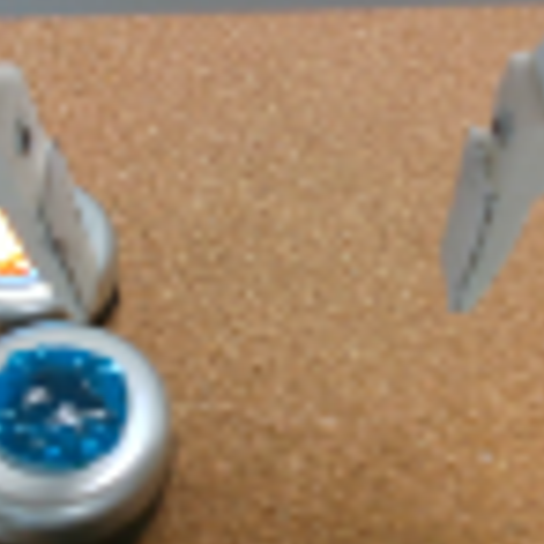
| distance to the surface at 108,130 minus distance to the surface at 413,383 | 2.9 in |
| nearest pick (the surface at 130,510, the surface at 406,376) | the surface at 130,510 |
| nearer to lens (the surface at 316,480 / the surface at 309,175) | the surface at 316,480 |
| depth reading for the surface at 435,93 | 16.9 in |
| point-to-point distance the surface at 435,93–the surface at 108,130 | 7.0 in |
